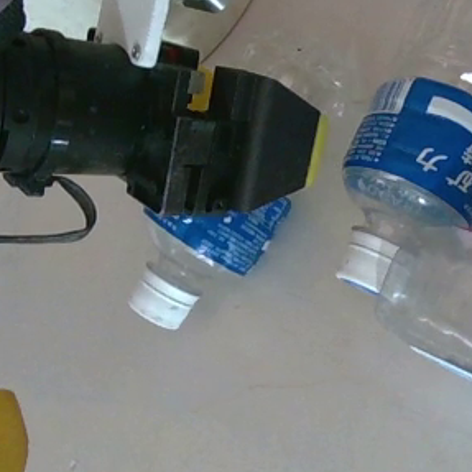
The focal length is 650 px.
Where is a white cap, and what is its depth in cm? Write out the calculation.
Location: (367, 259)
Endpoints: (355, 286), (376, 237)
Size in pixels = sqrt((376 - 355)^2 + (286 - 237)^2) = 53 px
True size: about 2.2 cm
Distance = focal length * true size / size in pixels = 650 * 2.2 / 53 = 27.0 cm
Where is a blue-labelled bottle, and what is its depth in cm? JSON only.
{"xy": [430, 145], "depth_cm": 25.7}
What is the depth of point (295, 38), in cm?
41.3
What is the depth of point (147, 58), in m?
0.257
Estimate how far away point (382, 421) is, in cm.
28.2
